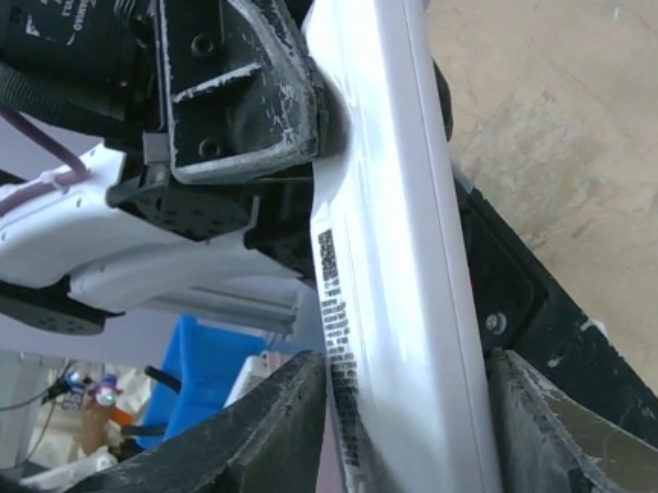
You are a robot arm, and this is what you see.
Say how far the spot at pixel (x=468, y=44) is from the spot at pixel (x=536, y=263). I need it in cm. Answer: 23.1 centimeters.
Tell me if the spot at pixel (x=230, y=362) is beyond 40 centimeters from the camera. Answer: Yes.
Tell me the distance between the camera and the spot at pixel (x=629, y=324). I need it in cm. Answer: 30.5 centimeters.
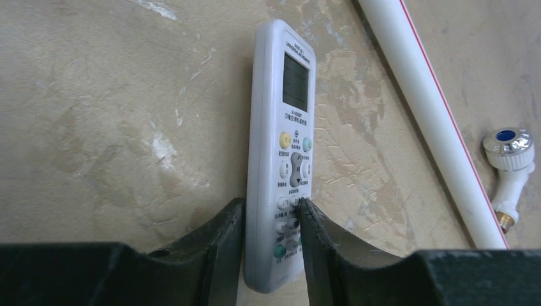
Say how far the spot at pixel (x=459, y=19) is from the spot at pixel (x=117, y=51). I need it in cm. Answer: 30.8 centimeters.
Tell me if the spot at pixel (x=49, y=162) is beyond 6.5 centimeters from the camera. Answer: Yes.
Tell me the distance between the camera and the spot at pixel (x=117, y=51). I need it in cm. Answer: 12.5 centimeters.
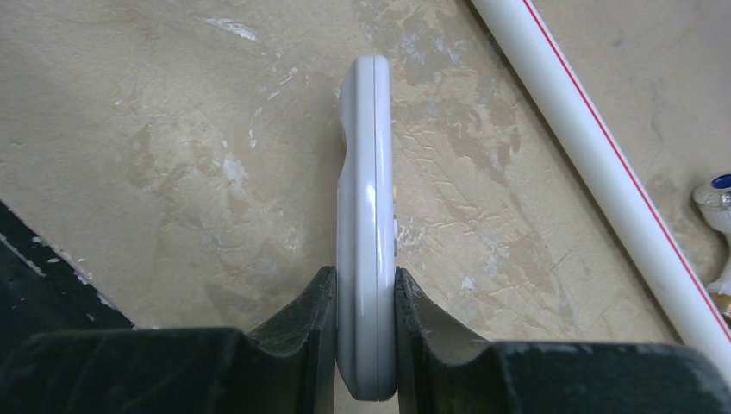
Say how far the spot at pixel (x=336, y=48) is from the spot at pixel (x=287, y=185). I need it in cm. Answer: 7.7 centimeters.
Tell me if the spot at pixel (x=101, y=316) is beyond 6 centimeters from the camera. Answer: Yes.
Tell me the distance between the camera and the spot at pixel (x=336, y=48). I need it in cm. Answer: 19.4 centimeters.
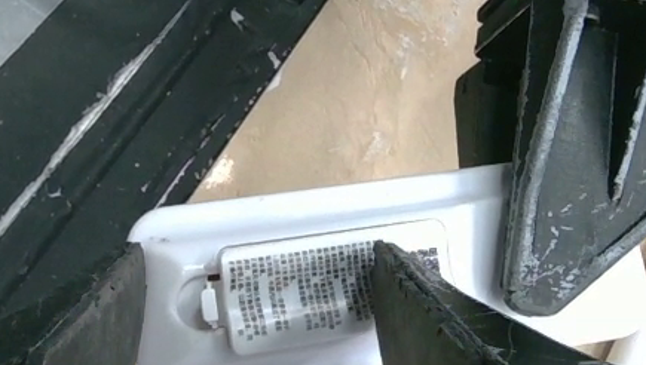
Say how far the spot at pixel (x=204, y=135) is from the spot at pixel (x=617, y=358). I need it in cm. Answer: 26.5 centimeters.
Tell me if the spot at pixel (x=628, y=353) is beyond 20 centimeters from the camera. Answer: Yes.
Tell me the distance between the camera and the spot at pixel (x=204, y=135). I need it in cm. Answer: 32.8 centimeters.
